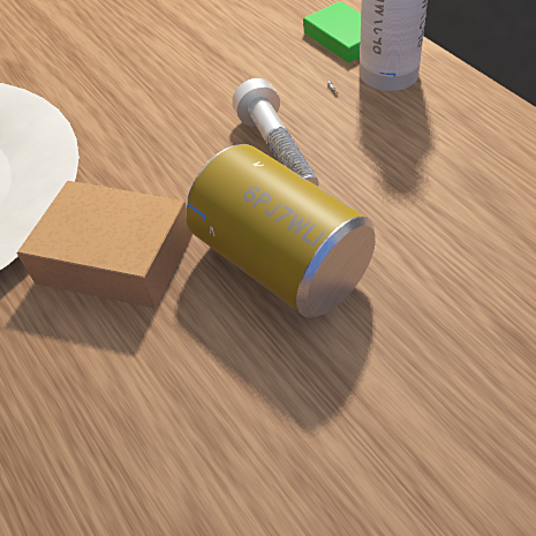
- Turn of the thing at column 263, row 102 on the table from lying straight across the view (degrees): 69
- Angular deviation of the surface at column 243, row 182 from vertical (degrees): 77
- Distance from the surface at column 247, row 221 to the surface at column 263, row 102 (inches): 7
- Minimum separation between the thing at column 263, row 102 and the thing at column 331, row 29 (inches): 4
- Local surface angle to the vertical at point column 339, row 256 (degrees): 0
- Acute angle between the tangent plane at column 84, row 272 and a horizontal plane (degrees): 89
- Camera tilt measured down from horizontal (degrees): 51
